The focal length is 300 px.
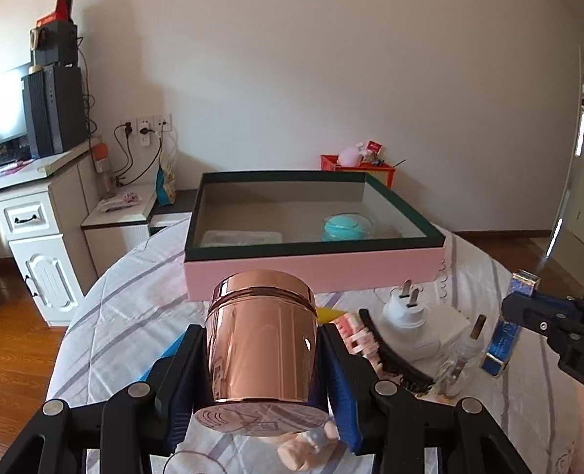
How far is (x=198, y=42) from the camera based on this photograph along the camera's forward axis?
1.13 m

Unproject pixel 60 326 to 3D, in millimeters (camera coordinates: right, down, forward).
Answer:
(-1053, 402, 1029)

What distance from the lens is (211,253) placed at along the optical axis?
265 mm

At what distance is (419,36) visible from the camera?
51.61 inches

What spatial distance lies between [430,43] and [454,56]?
0.656 feet

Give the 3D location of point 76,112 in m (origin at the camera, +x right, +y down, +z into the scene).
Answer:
(-0.914, -0.567, 0.977)

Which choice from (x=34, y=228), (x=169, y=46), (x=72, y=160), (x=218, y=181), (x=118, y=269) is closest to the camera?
(x=118, y=269)

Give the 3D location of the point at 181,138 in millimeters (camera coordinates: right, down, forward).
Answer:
(-516, -479, 1318)

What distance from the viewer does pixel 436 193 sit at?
1.80 metres

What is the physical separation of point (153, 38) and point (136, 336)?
4.585ft

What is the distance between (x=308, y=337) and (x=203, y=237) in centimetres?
25.6

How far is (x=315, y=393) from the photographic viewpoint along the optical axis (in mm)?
84

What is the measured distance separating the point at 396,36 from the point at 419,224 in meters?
1.48

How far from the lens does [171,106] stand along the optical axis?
1.24 metres

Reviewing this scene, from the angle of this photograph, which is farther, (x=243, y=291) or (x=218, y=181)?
(x=218, y=181)

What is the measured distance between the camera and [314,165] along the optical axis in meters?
1.54

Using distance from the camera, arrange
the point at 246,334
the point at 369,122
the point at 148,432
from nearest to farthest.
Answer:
the point at 148,432 < the point at 246,334 < the point at 369,122

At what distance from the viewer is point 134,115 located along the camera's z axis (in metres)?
1.20

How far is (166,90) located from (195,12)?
41.8 centimetres

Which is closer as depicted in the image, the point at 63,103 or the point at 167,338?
the point at 167,338

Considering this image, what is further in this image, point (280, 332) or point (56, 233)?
point (56, 233)

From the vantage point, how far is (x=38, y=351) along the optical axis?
885 mm

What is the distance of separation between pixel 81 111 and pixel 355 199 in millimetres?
1272
